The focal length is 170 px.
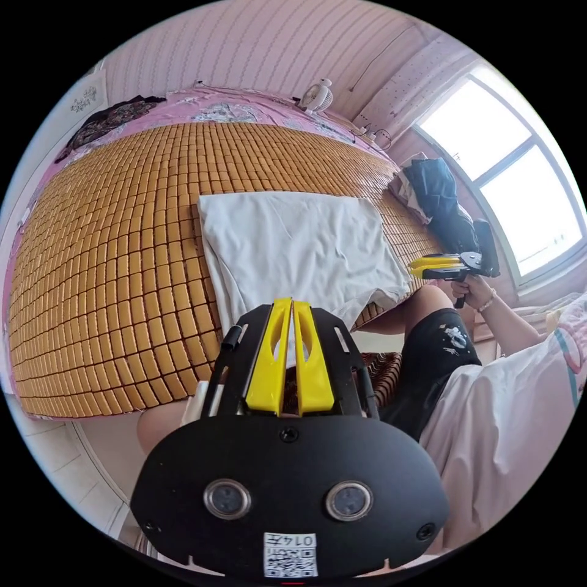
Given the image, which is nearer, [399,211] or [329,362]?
[329,362]

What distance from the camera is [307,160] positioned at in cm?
44.1

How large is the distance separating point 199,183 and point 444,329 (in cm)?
64.3

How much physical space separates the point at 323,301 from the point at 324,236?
136 millimetres

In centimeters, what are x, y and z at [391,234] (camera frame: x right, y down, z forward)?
(30.4, -20.6, 46.8)

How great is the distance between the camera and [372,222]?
0.404 metres

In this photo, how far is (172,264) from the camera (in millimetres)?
213

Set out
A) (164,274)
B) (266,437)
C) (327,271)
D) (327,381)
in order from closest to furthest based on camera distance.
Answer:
1. (266,437)
2. (327,381)
3. (164,274)
4. (327,271)

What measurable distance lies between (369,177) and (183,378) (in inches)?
34.13

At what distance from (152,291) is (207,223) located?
0.432 feet

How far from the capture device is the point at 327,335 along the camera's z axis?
0.297ft

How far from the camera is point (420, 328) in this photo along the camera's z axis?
1.213 ft

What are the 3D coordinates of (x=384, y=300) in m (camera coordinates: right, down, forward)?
(0.187, 0.001, 0.331)

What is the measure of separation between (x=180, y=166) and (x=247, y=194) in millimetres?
198

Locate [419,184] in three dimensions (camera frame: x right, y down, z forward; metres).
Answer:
(0.507, -0.468, 0.490)

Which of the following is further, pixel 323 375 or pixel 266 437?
pixel 323 375

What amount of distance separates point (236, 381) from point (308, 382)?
31 millimetres

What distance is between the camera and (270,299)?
0.253m

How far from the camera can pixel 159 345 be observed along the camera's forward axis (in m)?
0.178

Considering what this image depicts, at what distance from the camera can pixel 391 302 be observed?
335 mm

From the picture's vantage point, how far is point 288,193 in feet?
1.045

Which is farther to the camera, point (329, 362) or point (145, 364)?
point (145, 364)

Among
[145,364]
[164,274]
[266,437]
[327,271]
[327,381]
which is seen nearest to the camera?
[266,437]
